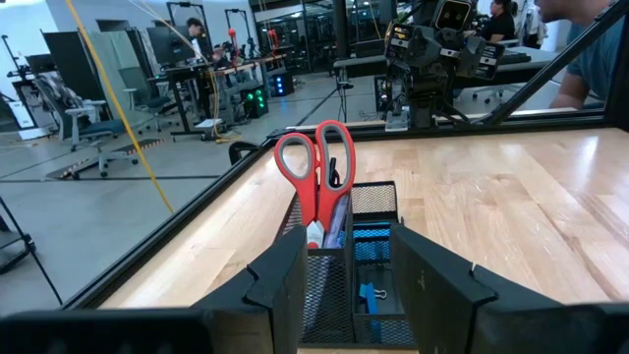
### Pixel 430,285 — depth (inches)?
About 2.9 inches from the camera.

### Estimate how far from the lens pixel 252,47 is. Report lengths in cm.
The depth is 490.4 centimetres.

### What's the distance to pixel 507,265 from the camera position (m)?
About 0.315 metres from the camera.

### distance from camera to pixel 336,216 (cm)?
28.8 centimetres.

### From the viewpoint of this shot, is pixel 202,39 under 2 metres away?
no

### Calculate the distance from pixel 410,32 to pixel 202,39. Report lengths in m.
4.724 metres

